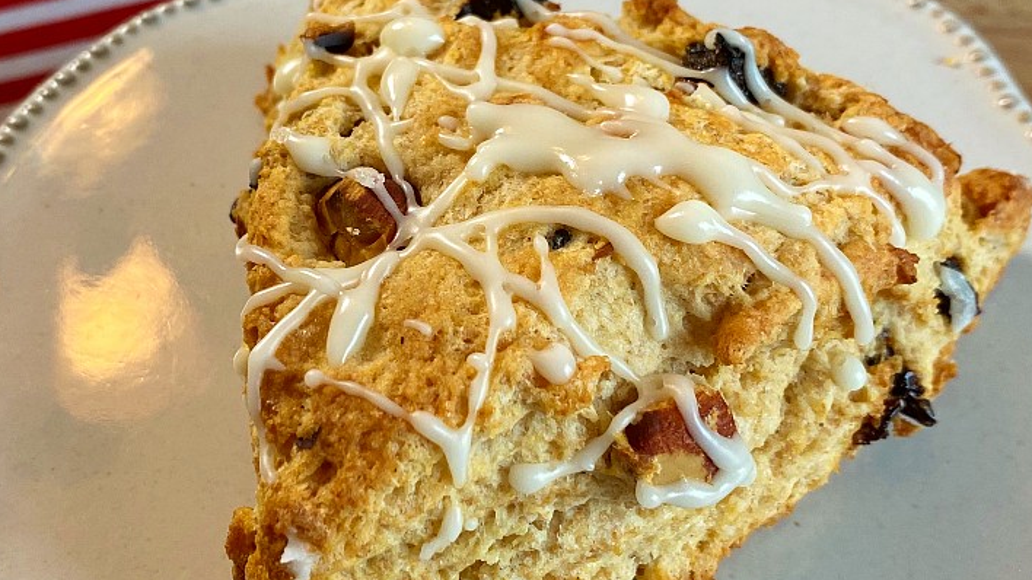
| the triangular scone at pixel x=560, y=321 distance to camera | 155 millimetres. |
